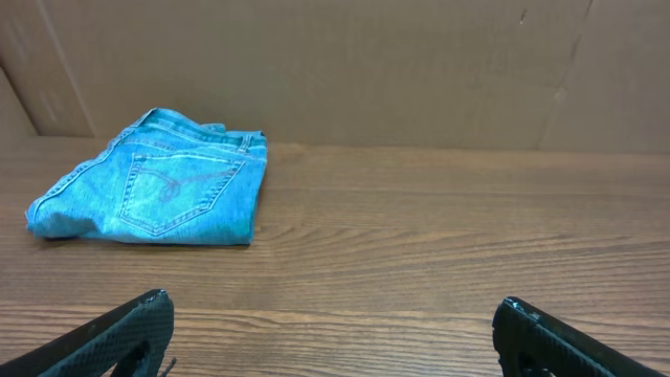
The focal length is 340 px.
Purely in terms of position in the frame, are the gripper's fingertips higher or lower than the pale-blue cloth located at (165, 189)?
Lower.

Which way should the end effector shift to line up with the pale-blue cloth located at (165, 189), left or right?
Left.

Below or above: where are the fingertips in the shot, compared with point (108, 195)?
Below.

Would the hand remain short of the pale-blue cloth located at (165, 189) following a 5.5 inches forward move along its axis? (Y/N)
Y.

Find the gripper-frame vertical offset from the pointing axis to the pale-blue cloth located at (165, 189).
Down 4.0 inches.

